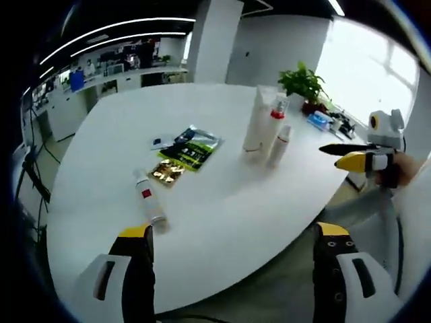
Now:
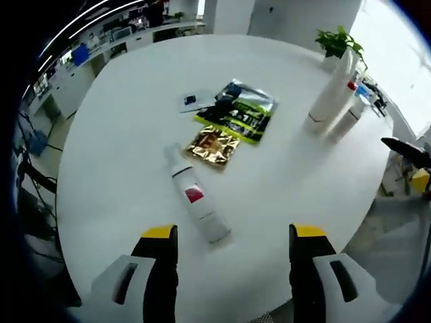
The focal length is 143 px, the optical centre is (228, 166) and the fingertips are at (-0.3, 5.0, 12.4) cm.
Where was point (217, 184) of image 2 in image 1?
[166, 194]
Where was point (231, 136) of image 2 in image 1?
[180, 166]
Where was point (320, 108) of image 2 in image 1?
[250, 139]
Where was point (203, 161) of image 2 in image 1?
[159, 181]
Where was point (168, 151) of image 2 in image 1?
[137, 172]
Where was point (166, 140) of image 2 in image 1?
[137, 167]
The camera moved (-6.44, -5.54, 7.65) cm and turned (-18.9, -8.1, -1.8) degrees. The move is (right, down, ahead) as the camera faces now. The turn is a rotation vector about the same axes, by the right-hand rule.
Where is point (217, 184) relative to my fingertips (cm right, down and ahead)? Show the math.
Match in image 1: (166, 194)
Lens distortion: too large to triangulate
Estimated depth ≈ 17.7 cm
Right of the camera = (x − centre x) × depth ÷ focal length = (217 − 228) × 17.7 ÷ 143 = -1.4 cm
Down from the camera = (y − centre y) × depth ÷ focal length = (184 − 166) × 17.7 ÷ 143 = 2.2 cm
Offset = (right, down, depth) − fingertips = (-1.4, 2.2, 17.7) − (-0.3, 5.0, 12.4) = (-1.1, -2.8, 5.3) cm
Between the fingers? no
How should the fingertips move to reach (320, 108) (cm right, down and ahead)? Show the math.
Match in image 1: (250, 139)
Lens distortion: too large to triangulate
Estimated depth ≈ 19.1 cm
Right of the camera ≈ 15.6 cm
Down from the camera ≈ -9.8 cm
Offset = (right, down, depth) − fingertips = (15.6, -9.8, 19.1) − (-0.3, 5.0, 12.4) = (15.9, -14.8, 6.7) cm
Between the fingers? no
